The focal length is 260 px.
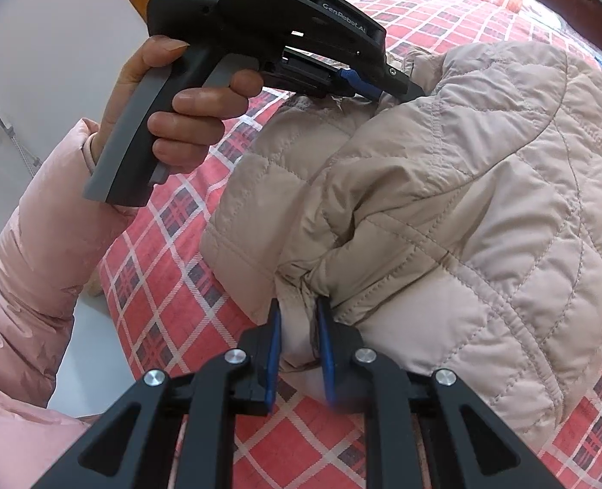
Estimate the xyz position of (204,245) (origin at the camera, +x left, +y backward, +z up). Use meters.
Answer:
(0.067, -0.176, -0.001)

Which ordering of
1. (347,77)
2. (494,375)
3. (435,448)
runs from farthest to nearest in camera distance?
(347,77), (494,375), (435,448)

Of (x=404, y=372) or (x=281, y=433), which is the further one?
(x=281, y=433)

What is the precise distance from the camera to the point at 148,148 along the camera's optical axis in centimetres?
11.9

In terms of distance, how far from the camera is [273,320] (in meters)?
0.106

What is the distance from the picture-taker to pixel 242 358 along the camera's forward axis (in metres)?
0.076

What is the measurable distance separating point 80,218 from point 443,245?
0.234 meters

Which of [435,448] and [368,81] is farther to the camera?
[368,81]

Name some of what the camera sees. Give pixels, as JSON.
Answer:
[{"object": "pink padded sleeve", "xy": [19, 283]}]

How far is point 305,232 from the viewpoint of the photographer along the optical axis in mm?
122

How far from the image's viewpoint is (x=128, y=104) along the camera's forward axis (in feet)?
0.353

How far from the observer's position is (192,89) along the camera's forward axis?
108 millimetres

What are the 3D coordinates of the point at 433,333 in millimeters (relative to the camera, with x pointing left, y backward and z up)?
(-56, -97, -38)

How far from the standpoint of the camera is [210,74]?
0.116 meters

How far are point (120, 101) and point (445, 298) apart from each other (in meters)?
0.203

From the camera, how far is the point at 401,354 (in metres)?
0.101

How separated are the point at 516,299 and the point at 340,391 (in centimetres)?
8.7

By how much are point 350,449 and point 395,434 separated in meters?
0.130
